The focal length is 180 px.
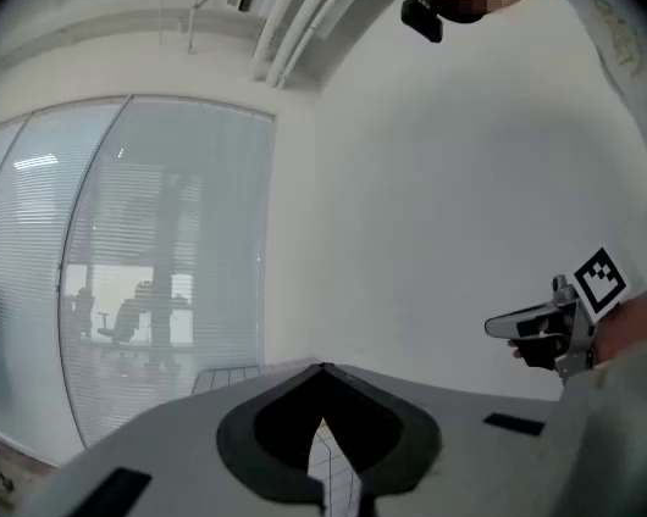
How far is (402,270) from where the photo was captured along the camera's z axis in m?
0.53

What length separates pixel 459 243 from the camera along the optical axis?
393mm

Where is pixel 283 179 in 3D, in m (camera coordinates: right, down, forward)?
(-0.237, -0.483, 1.075)

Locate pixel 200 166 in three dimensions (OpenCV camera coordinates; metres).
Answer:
(-0.665, -0.523, 0.855)

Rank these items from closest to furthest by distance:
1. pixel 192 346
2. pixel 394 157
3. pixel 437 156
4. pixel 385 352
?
pixel 437 156 < pixel 385 352 < pixel 394 157 < pixel 192 346

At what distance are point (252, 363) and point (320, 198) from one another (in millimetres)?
980

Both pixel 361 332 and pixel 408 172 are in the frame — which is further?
pixel 361 332

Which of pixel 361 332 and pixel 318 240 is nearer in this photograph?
pixel 361 332

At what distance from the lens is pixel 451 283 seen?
399 mm

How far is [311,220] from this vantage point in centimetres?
110.4

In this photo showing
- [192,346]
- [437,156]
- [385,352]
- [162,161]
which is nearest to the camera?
[437,156]

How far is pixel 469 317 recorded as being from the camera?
0.34 meters

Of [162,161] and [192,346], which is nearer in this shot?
[192,346]

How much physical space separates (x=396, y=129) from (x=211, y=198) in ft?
2.94

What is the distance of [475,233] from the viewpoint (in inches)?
14.19

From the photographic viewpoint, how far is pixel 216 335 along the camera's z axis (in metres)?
0.73

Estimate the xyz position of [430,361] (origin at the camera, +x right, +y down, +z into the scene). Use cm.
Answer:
(28.2, 26.2, 39.8)

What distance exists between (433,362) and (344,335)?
1.291ft

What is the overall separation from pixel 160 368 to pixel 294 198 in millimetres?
1142

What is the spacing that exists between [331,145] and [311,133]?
0.39 meters

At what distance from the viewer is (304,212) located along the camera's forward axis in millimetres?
1092

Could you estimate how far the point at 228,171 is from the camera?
92.8 cm

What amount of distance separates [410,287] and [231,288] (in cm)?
76.7
